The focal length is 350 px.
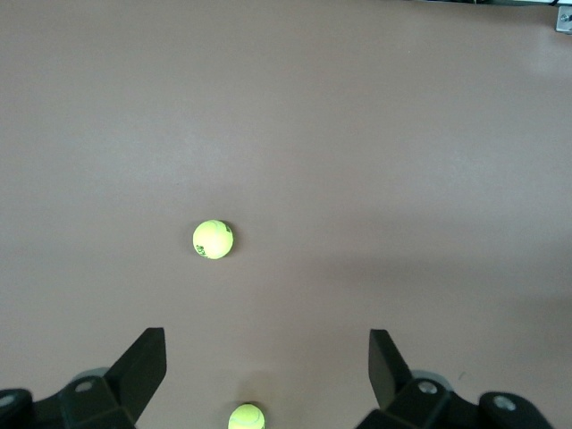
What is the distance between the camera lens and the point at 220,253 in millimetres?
597

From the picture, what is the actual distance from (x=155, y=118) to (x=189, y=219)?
7.48 inches

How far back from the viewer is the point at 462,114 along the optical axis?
619 mm

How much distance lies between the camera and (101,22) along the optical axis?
1.962 ft

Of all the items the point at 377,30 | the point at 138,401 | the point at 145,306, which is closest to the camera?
the point at 138,401

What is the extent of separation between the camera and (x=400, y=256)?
0.644m

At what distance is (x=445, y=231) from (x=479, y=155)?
150mm

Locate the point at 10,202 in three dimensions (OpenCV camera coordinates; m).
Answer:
(-0.511, -0.029, 0.629)

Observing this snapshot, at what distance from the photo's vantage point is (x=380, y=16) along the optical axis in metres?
0.600

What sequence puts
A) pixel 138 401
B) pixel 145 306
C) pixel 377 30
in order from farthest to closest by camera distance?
pixel 145 306 → pixel 377 30 → pixel 138 401

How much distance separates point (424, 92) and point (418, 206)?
0.203 m

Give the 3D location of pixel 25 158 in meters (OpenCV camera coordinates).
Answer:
(-0.477, -0.108, 0.621)

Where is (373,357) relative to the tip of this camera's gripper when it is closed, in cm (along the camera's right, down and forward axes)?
(4.5, -0.5, -2.2)

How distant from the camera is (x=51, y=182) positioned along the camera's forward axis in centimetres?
62.6

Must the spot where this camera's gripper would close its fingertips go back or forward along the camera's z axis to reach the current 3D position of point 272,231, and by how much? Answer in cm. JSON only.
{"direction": "forward", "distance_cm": 47.4}

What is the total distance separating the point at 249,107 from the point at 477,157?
0.423m

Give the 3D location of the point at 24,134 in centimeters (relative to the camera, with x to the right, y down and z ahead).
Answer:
(-47.5, -15.1, 61.7)

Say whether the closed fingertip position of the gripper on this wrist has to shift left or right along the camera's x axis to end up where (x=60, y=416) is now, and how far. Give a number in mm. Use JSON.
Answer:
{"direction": "left", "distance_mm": 55}

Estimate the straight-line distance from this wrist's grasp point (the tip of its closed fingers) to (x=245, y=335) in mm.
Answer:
526

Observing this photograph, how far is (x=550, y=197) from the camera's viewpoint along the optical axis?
636 mm

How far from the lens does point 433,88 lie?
24.15 inches

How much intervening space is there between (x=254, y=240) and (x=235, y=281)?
8.6 centimetres

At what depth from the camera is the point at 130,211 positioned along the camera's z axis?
2.078 ft

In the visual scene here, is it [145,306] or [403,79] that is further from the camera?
[145,306]

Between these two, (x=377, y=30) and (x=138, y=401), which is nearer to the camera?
(x=138, y=401)

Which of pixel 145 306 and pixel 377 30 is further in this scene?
pixel 145 306

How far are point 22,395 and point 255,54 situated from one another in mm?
604
